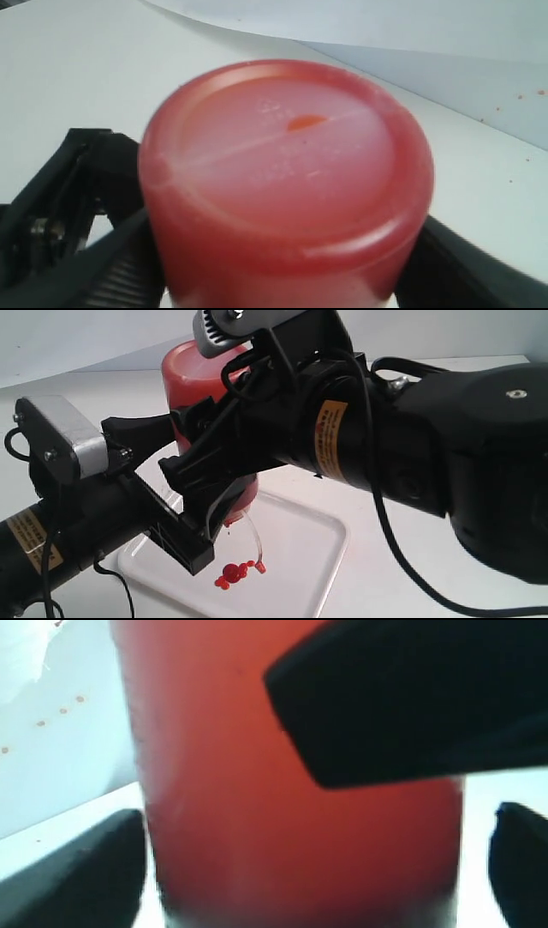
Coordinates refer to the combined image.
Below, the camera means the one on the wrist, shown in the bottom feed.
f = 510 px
| the bottle seen at x=293, y=759 from gripper fingertips | 4.6 cm |
